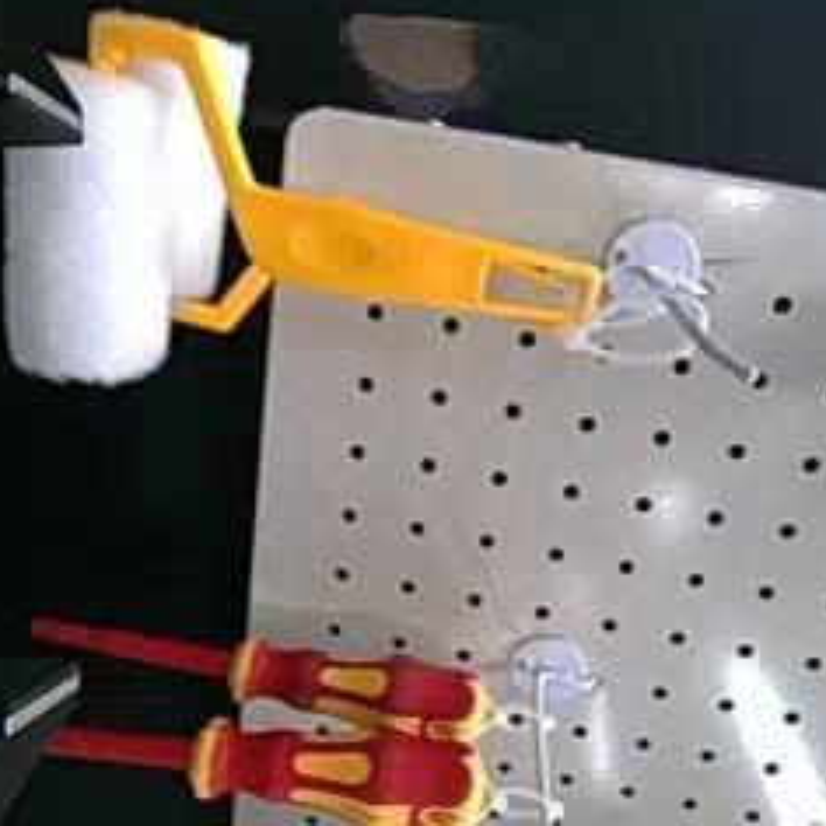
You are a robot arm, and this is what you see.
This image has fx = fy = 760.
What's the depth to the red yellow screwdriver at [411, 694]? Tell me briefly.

I'd estimate 28.8 centimetres.

